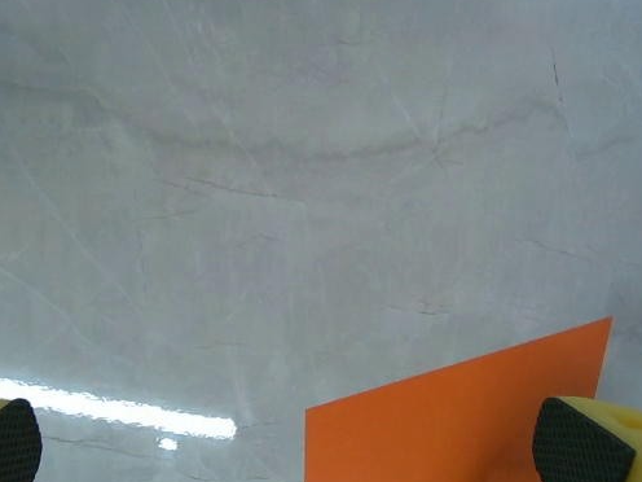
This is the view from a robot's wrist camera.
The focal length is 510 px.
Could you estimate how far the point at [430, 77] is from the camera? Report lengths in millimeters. Depth: 191 mm.
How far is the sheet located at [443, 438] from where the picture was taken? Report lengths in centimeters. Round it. Approximately 26 cm.
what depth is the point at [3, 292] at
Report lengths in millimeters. Its depth is about 140 mm.
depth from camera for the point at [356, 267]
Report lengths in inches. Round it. The depth is 8 in.
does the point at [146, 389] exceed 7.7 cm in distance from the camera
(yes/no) yes
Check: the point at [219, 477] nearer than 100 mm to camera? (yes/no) no
